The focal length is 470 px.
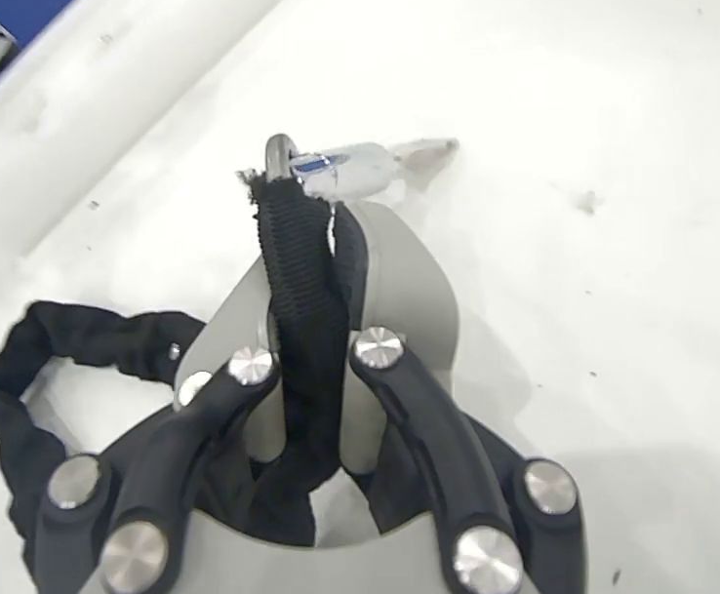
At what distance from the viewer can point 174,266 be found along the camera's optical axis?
236 mm

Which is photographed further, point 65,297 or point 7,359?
point 65,297

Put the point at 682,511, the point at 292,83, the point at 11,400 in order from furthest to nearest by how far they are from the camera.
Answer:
the point at 292,83, the point at 11,400, the point at 682,511

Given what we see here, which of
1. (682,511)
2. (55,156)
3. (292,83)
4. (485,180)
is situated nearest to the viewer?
(682,511)

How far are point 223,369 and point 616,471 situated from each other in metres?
0.10

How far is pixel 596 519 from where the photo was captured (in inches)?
4.82

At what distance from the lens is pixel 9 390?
0.734 ft

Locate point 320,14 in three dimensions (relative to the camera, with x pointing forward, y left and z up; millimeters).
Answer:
(278, 26, 182)

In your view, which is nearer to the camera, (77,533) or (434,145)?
(77,533)

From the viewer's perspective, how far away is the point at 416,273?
0.10 metres

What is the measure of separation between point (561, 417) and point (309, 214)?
0.296 feet

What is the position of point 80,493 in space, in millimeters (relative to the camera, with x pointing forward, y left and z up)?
(68, 41, -29)

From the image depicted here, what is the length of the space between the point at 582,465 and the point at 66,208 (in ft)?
1.10

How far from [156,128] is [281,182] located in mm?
254

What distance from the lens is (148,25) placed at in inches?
10.88

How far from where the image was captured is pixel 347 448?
3.74 inches

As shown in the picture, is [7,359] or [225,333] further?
[7,359]

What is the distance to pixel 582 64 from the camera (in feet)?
0.58

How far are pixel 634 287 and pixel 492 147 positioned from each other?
2.98 inches

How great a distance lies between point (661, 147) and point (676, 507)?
0.11 m

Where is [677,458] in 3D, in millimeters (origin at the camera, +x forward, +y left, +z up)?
(120, -78, -40)

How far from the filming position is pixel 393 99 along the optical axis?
218 millimetres

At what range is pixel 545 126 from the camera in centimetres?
17.5
